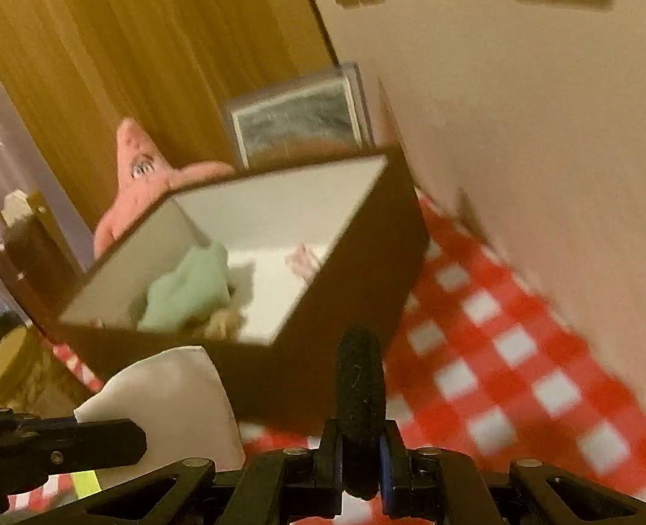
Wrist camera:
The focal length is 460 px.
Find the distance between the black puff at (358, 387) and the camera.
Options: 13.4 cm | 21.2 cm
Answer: 13.4 cm
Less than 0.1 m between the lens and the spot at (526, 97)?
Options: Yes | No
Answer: No
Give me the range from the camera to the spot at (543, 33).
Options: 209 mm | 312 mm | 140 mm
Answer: 209 mm
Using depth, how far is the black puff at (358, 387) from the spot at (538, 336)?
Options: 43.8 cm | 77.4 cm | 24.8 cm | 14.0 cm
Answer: 24.8 cm
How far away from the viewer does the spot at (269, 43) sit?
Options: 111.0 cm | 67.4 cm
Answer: 67.4 cm
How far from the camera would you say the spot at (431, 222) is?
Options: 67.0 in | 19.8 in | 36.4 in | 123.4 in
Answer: 19.8 in
